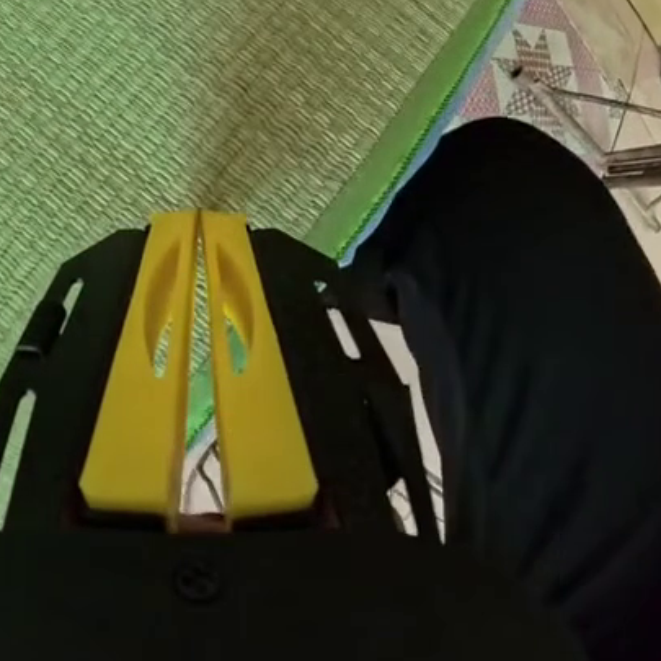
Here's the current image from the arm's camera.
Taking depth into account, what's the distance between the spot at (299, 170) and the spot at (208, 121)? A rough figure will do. 4 centimeters
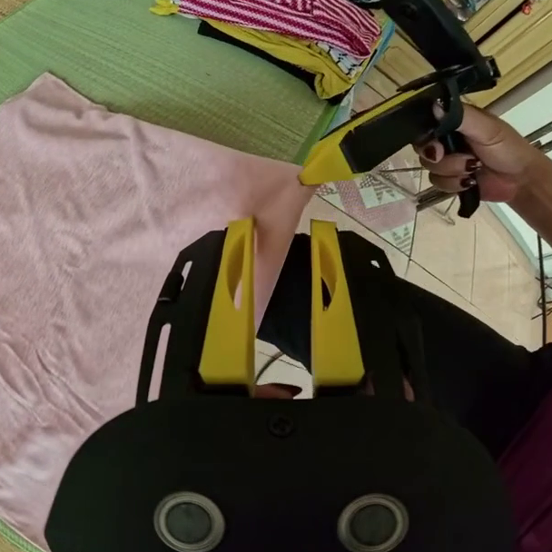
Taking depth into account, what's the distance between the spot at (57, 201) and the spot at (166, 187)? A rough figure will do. 15 centimeters
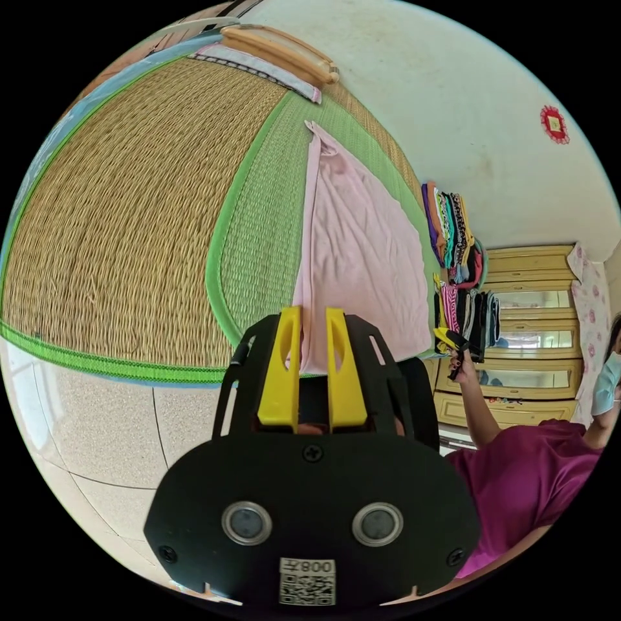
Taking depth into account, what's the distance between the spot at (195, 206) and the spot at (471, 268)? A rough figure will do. 210 centimeters
